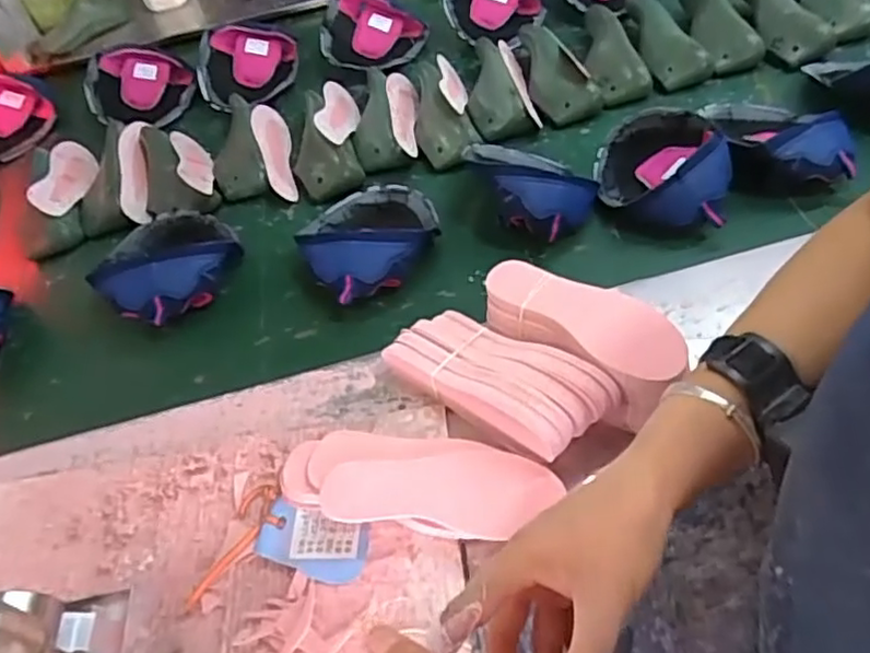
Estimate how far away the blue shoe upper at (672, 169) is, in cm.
82.1
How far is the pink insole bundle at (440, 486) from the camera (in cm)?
57.1
